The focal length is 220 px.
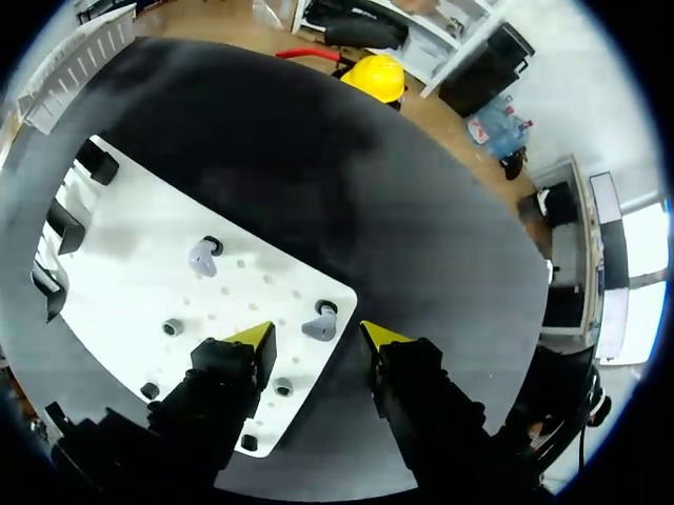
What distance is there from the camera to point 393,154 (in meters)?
0.186

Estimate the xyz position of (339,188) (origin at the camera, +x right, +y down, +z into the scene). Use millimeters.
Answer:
(11, -43, 166)

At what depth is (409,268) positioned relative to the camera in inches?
6.70

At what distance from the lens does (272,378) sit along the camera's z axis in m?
0.125

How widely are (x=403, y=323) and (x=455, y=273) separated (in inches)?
2.89

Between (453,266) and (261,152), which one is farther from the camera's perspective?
(453,266)

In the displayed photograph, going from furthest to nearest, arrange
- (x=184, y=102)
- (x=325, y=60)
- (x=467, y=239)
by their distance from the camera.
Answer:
(x=325, y=60) → (x=467, y=239) → (x=184, y=102)

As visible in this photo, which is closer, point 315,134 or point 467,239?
point 315,134

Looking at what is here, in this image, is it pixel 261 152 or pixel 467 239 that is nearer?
pixel 261 152

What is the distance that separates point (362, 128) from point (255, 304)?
0.560 ft

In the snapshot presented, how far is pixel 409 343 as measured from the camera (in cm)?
8.3

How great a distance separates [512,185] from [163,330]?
233.7 centimetres

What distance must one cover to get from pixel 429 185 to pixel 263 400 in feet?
0.740

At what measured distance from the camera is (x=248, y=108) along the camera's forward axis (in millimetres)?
159

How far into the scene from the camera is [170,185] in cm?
12.7

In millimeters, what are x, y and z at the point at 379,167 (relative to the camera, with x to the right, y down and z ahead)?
(47, -66, 179)

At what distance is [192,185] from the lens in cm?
13.8

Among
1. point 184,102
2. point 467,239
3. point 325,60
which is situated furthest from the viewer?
point 325,60

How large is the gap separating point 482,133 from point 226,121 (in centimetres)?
187.4

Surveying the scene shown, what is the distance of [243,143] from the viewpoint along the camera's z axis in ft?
0.502

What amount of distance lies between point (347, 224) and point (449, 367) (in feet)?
0.558

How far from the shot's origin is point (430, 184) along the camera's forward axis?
0.627 feet

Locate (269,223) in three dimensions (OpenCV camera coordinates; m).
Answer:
(-0.038, -0.015, 0.149)
